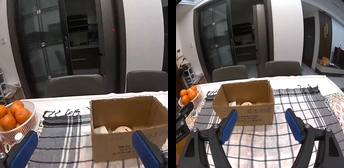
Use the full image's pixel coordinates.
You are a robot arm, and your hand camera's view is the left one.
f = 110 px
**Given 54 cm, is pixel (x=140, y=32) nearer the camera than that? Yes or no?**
no

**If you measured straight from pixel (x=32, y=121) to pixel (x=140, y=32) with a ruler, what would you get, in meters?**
1.505 m

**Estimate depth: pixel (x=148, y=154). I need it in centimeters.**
6.6 cm

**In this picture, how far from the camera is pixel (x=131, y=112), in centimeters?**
38.2 cm

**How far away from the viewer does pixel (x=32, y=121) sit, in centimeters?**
45.0 cm

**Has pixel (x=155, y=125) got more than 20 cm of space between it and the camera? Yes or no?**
yes

